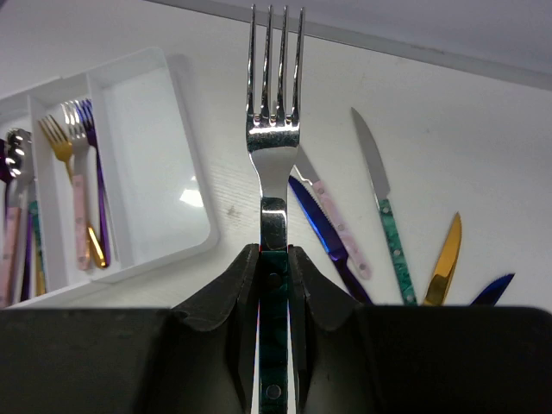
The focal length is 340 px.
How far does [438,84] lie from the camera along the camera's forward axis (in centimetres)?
40.1

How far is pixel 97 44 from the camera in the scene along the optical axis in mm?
480

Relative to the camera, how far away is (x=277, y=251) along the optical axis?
139 millimetres

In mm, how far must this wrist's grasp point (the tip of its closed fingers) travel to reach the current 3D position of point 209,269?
235

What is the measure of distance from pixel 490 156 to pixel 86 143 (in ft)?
1.562

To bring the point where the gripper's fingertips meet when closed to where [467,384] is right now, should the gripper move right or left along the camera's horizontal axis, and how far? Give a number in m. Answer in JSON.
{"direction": "right", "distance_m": 0.017}

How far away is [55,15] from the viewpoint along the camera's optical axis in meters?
0.507

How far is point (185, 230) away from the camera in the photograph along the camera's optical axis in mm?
382

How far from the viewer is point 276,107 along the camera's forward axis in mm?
155

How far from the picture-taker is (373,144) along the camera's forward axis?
1.270ft

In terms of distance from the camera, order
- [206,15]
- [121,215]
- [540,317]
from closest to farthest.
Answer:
[540,317] < [121,215] < [206,15]

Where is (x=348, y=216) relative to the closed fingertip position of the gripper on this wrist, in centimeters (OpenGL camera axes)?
(8.2, 0.9, -21.9)

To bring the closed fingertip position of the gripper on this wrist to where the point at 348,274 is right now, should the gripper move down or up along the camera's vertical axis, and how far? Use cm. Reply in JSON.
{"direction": "down", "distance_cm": 5.0}

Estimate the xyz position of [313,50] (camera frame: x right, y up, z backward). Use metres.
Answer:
(0.052, 0.199, -0.434)

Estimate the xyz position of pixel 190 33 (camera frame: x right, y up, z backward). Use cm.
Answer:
(-11.4, 23.8, -46.6)

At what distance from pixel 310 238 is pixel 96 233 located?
24.6 centimetres

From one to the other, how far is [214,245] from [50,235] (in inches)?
7.44

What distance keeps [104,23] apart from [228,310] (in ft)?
1.826

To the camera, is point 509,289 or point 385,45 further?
point 385,45

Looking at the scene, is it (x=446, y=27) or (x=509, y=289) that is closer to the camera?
(x=509, y=289)

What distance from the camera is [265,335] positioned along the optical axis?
0.133 metres

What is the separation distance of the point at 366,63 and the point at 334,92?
0.058 meters

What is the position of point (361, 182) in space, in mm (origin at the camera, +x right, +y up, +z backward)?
(98, 26, -377)

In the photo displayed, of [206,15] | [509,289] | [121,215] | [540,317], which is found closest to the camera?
[540,317]

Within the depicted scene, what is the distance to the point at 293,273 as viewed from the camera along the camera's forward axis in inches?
4.23

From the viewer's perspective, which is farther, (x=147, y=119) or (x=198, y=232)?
(x=147, y=119)

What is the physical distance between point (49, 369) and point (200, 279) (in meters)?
0.347
